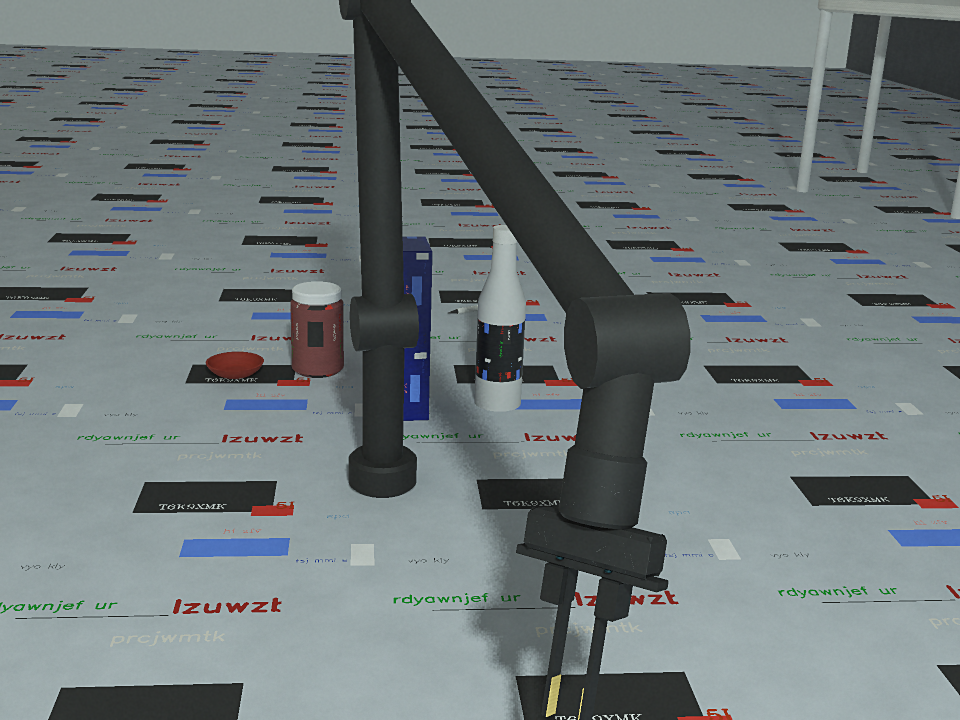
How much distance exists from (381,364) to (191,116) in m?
2.68

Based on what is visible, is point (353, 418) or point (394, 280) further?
point (353, 418)

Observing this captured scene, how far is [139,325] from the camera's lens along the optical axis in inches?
67.03

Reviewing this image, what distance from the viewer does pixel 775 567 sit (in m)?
1.10

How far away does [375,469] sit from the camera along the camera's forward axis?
3.926ft

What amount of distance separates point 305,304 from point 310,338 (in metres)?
0.05

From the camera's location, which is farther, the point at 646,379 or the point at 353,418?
the point at 353,418

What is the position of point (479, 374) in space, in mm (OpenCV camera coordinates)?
(-1, 18, 1439)

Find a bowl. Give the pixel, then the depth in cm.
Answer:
[234,364], 155.0 cm

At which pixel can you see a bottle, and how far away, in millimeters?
[500, 329], 1404 millimeters

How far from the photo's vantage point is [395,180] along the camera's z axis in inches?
44.69

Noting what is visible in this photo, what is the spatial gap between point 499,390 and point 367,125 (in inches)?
17.11

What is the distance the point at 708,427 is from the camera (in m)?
1.42

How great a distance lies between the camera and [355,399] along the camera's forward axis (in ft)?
4.80

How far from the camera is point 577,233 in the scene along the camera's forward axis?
762 millimetres

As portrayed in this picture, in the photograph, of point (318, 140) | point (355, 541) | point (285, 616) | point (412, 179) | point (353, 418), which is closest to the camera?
point (285, 616)

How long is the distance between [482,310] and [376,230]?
30.0 cm

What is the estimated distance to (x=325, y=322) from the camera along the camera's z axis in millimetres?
1498

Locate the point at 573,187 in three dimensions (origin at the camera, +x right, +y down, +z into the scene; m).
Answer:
(0.228, -0.421, 2.779)
